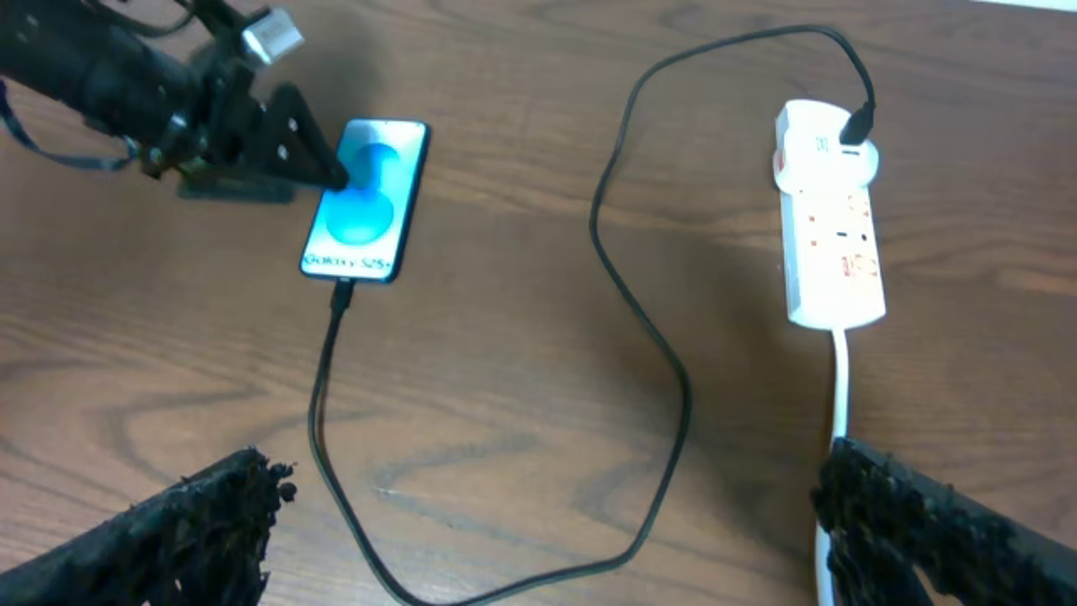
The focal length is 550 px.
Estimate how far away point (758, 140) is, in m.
0.48
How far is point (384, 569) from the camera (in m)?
0.34
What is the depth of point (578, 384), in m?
0.39
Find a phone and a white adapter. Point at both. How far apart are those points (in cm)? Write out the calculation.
Phone: at (354, 251), depth ≈ 41.9 cm
White adapter: at (825, 169), depth ≈ 40.7 cm
Gap across the image ≈ 36.1 cm
Depth gap = 41.9 - 40.7 = 1.2 cm
Distance = √(gap across the image² + depth gap²) = √(36.1² + 1.2²) = 36.1 cm
